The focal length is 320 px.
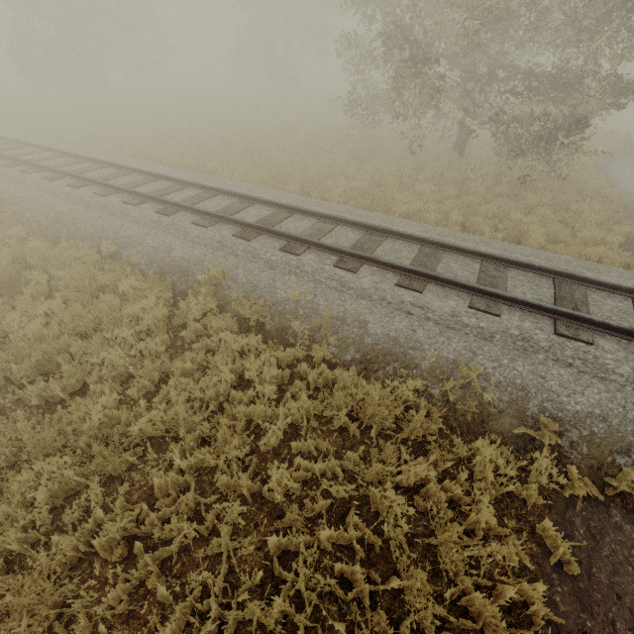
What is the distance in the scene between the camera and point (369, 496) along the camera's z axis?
398 centimetres

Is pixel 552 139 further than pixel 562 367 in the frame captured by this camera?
Yes

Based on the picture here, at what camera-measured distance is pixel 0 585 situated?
3.13 meters

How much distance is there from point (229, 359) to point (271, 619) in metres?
3.15

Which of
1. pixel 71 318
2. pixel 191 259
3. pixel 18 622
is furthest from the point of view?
pixel 191 259

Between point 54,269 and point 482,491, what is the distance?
9285 mm

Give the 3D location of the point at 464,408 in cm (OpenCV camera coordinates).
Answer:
(209, 130, 450)

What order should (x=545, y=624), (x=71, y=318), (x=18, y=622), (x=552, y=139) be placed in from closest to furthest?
(x=18, y=622) → (x=545, y=624) → (x=71, y=318) → (x=552, y=139)

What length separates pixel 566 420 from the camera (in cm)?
438

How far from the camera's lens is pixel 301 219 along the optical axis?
28.8 feet

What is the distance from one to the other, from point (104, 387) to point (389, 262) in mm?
5546

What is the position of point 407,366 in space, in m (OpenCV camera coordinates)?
(1.47, 0.79, 5.13)

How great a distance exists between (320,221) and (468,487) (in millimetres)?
6795

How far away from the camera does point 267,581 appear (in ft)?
10.9

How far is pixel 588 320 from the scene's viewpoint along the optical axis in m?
5.37

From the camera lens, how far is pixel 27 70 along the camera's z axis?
79.0 feet

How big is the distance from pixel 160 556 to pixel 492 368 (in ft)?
16.4

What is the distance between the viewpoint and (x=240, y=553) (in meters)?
3.50

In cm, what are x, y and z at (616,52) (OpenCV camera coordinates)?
(886, -781, 938)

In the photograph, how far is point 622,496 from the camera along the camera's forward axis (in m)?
3.99

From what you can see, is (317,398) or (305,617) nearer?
(305,617)

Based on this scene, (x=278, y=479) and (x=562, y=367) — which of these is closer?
(x=278, y=479)
